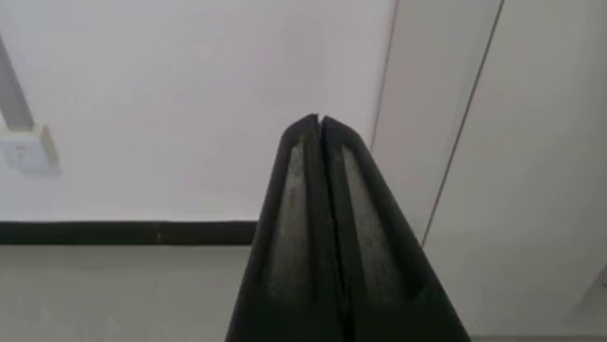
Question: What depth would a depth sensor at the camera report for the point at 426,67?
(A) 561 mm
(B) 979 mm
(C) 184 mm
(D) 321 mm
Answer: A

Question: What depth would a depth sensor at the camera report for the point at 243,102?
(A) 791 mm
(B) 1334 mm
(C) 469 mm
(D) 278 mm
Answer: A

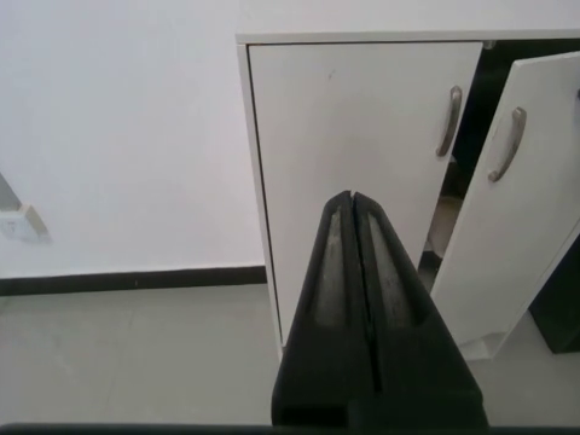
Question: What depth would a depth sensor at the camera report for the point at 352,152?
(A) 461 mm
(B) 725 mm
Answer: A

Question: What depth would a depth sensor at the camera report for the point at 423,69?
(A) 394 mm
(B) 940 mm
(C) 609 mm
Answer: A

